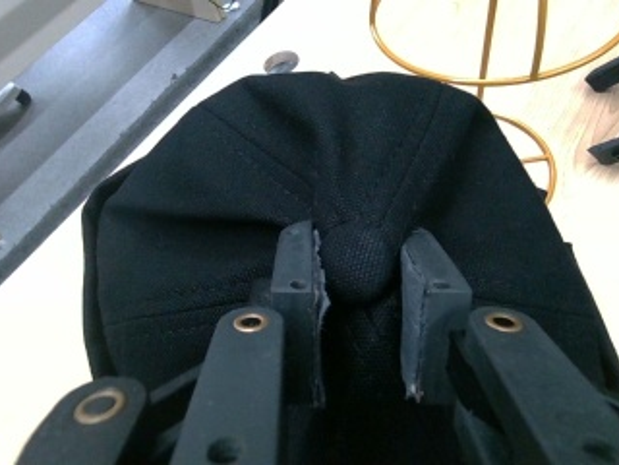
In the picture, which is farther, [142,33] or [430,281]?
[142,33]

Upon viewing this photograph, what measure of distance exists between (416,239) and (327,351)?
35 millimetres

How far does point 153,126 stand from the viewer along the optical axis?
1495mm

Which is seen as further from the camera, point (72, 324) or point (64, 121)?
point (64, 121)

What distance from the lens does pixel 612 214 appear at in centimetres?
36.6

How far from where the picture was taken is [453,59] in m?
0.498

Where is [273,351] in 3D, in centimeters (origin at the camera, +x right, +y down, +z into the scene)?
(-0.6, 1.8, 6.5)

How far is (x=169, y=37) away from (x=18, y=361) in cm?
160.2

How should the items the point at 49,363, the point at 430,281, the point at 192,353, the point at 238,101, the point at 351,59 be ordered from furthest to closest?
the point at 351,59
the point at 49,363
the point at 238,101
the point at 192,353
the point at 430,281

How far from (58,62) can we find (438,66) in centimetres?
185.8

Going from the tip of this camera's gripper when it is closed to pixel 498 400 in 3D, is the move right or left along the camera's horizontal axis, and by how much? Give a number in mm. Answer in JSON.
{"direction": "right", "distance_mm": 17}

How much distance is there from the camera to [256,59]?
580 mm

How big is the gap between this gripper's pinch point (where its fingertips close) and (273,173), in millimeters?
39

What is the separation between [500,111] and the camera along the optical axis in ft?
1.456

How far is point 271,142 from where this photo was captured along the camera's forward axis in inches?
5.57

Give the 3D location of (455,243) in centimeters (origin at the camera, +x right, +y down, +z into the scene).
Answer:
(4.1, 0.3, 11.8)

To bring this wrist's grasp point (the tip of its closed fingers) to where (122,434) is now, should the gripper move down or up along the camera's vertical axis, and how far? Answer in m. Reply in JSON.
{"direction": "down", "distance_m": 0.018}

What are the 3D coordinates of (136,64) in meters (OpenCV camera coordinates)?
(-0.688, -0.665, 1.661)

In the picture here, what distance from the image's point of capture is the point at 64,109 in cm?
161.9

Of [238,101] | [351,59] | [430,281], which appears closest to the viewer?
[430,281]

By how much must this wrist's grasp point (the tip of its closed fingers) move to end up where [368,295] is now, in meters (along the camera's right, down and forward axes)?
(0.004, 0.007, -0.018)

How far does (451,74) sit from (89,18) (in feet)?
6.594

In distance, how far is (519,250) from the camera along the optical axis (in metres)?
0.119

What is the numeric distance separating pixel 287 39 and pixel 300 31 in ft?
0.073

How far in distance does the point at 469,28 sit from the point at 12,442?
0.667 m

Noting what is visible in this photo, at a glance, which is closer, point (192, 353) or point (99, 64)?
point (192, 353)

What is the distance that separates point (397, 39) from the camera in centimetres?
53.7
